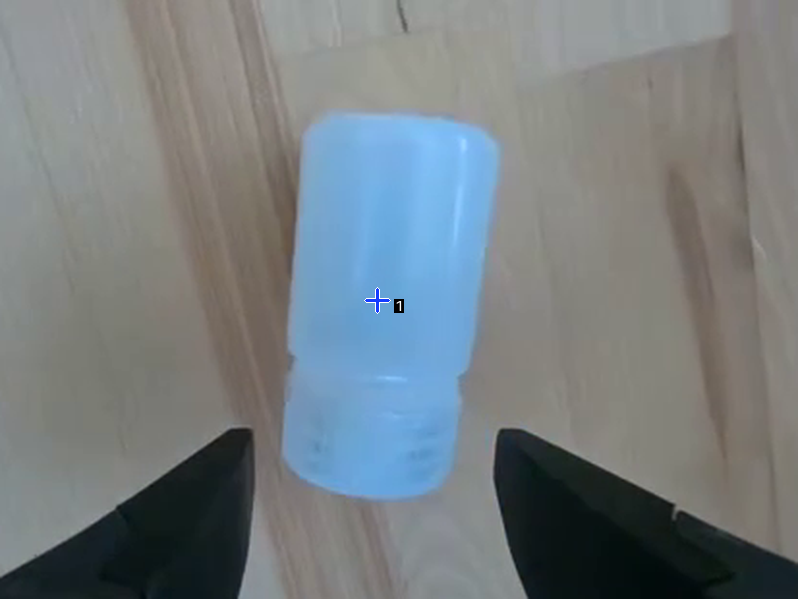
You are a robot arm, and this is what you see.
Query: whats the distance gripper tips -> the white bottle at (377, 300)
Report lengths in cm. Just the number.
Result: 2.7
